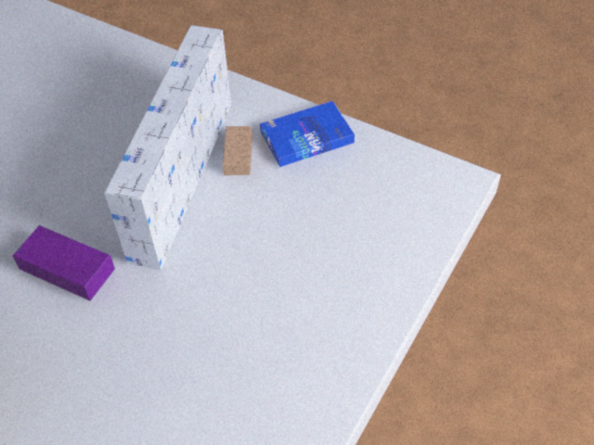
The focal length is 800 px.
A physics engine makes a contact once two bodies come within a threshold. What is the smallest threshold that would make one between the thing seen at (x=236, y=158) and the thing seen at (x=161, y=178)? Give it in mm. ~9 millimeters
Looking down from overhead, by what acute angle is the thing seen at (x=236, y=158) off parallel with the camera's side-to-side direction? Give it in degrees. ~89°
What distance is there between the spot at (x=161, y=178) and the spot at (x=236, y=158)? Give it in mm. ~115 millimeters
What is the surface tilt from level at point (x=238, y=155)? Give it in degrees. ~0°
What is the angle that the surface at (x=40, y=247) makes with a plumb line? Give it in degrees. ~90°
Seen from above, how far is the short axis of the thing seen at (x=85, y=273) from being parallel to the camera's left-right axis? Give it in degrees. ~62°
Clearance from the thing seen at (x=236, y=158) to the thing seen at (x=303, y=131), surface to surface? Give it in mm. ~9 millimeters
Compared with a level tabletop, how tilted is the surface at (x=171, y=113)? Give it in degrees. ~0°
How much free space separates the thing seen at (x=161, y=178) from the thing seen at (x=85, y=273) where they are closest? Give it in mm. ~11 millimeters
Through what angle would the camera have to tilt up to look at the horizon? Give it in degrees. ~52°
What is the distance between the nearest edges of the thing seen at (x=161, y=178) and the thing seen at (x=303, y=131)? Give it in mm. ~39 millimeters
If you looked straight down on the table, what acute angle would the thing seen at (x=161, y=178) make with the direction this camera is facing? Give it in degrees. ~16°
